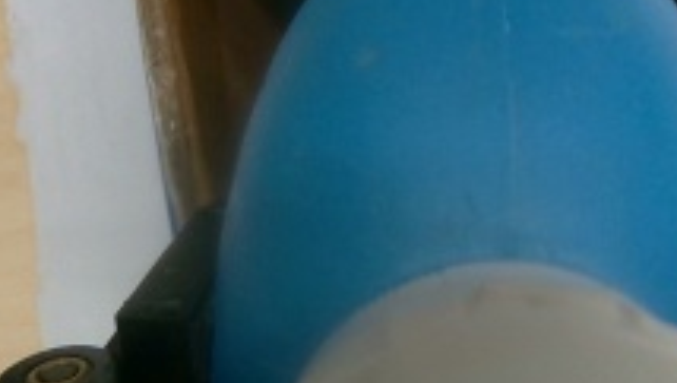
(1) Which one is deeper in the image, the blue bottle @ <488, 134> or the surface at <23, 289>?
Solution: The surface at <23, 289>
(2) Say how far the surface at <23, 289> is from the blue bottle @ <488, 134>.
Solution: Around 11.6 inches
(3) The surface at <223, 356> vs the surface at <93, 26>, which is nearer the lens?
Solution: The surface at <223, 356>
